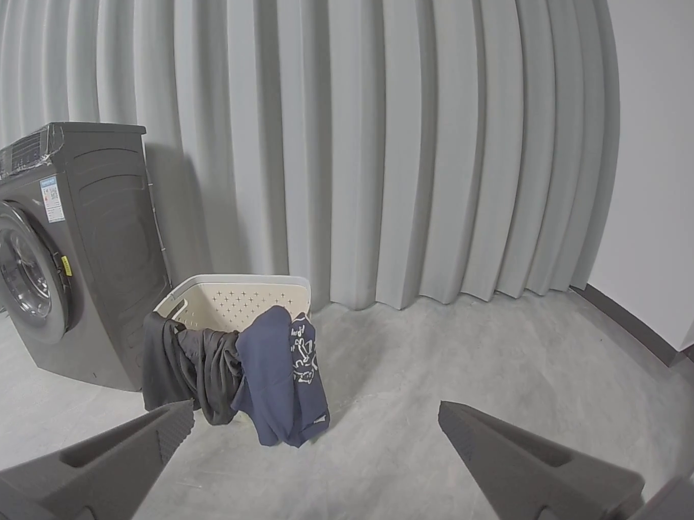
Which border of the frame, left or right, lies nearest the black garment at (195, 365)?
A) right
B) left
Answer: B
If I poke the cream laundry basket at (223, 303) on its left side, will it slide toward the centre of the photo?
A) yes
B) no
Answer: A
If a curtain were drawn across the photo starting from the right edge, would the black garment at (195, 365) be hidden before the centre is?
A) yes
B) no
Answer: B
